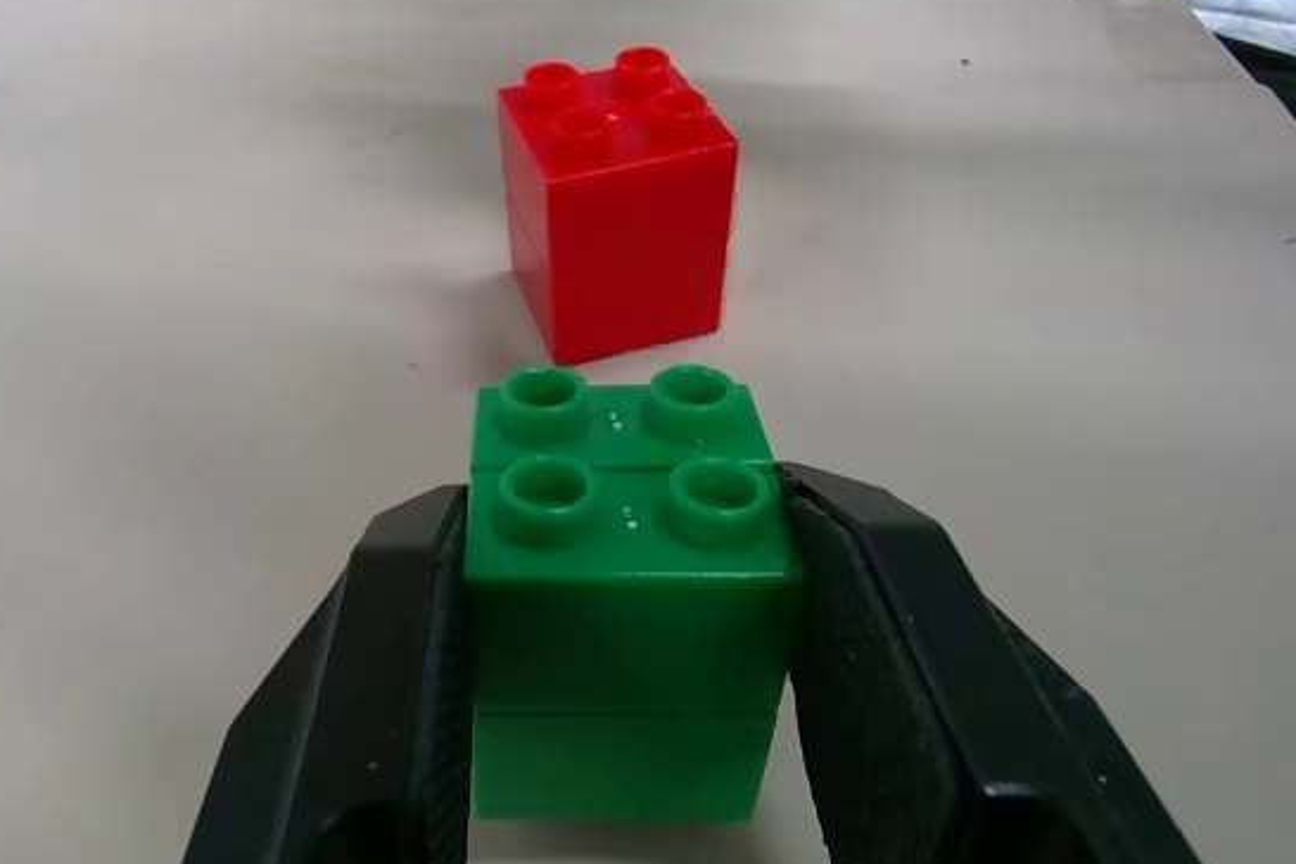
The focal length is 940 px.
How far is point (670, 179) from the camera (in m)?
0.141
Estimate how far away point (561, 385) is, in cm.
10.4
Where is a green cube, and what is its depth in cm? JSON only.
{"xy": [627, 599], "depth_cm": 8.3}
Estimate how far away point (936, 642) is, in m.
0.064
